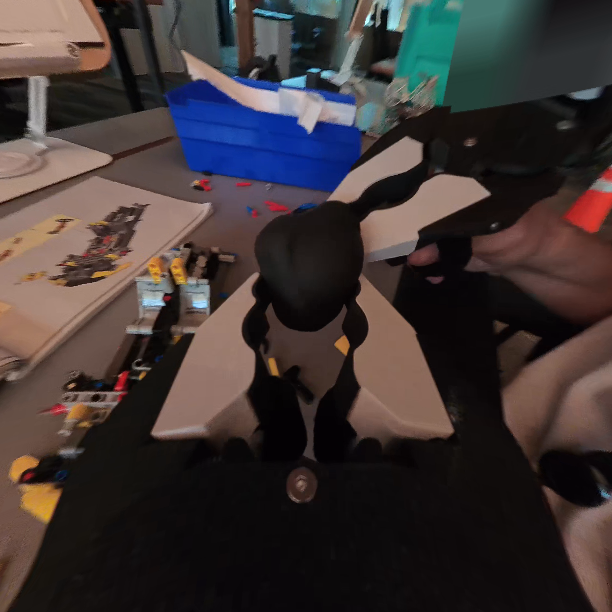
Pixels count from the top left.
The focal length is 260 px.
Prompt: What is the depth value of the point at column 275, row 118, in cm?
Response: 36.0

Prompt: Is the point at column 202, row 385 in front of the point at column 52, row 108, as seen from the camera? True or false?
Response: true

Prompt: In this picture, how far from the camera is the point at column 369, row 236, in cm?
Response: 13.0

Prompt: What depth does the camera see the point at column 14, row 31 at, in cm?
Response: 28.0

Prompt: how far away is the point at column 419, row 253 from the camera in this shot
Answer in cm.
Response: 14.1

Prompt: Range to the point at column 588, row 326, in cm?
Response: 26.0

